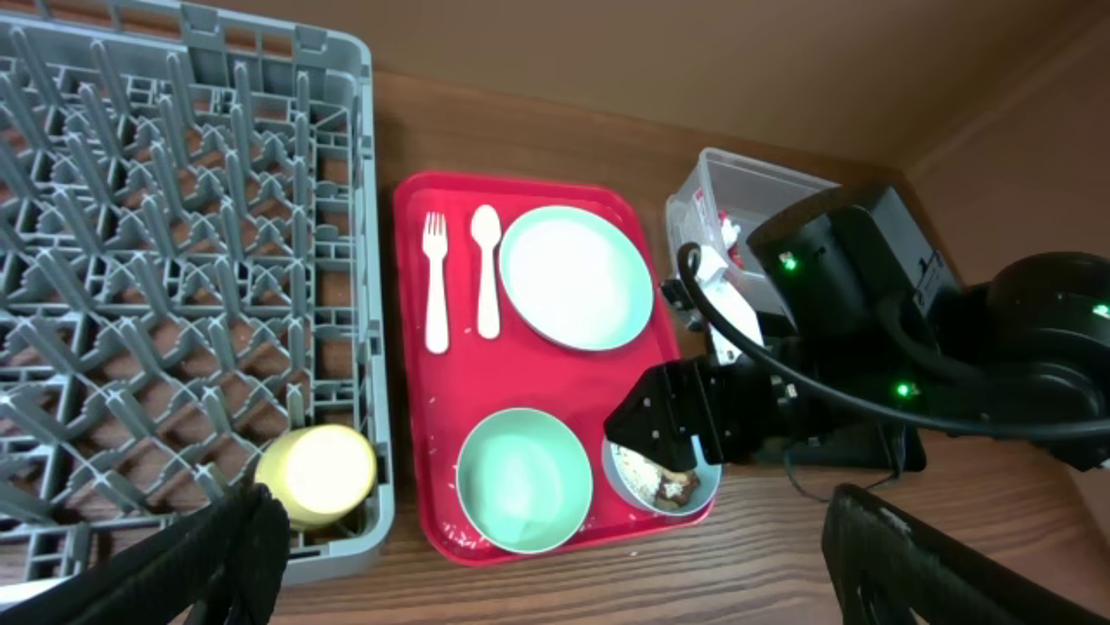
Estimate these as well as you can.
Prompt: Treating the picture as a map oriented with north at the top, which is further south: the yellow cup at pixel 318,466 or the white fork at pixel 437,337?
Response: the yellow cup

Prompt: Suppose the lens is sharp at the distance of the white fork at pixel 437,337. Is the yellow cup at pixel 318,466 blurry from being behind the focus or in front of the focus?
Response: in front of the focus

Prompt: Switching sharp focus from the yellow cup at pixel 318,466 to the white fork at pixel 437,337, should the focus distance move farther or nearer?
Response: farther

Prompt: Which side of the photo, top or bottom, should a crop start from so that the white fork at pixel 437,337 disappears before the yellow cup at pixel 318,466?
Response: top

